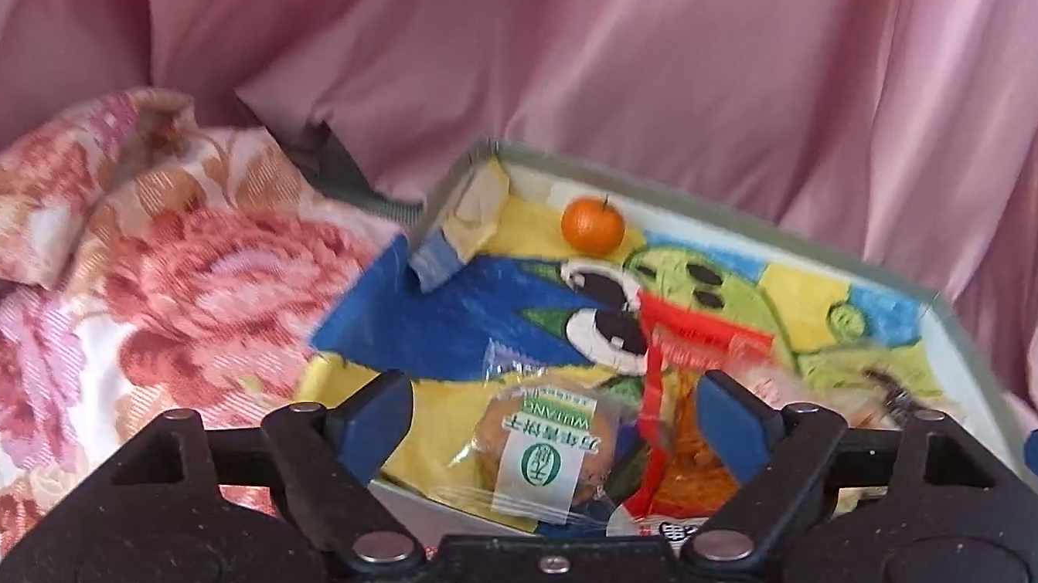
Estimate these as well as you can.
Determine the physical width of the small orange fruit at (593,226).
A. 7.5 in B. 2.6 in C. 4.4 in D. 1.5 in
D
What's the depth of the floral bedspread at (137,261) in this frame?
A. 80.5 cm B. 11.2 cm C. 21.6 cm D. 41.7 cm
C
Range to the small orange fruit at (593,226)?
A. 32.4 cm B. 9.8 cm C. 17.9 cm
A
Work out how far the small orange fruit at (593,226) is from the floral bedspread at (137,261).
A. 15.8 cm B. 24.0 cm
B
